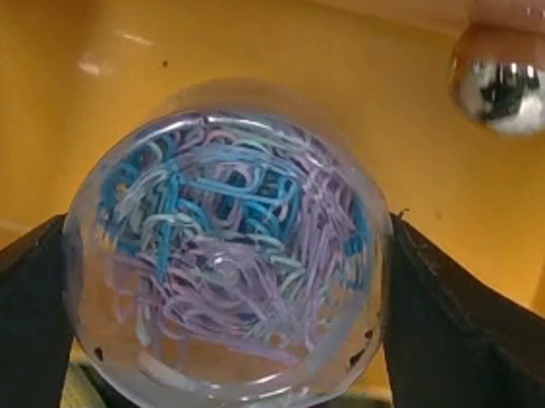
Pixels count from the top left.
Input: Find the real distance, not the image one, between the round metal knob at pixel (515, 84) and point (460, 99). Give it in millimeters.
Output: The distance is about 10 millimeters.
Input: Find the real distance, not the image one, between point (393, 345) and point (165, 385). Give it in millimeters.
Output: The distance is about 42 millimeters.
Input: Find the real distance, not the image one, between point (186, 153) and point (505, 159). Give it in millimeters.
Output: The distance is about 168 millimeters.
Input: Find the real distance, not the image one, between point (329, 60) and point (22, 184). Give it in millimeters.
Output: The distance is about 105 millimeters.
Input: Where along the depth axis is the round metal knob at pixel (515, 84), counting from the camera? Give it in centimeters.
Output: It's roughly 13.2 centimeters from the lens.
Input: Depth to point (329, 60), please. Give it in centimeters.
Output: The camera is 24.5 centimeters from point (329, 60).
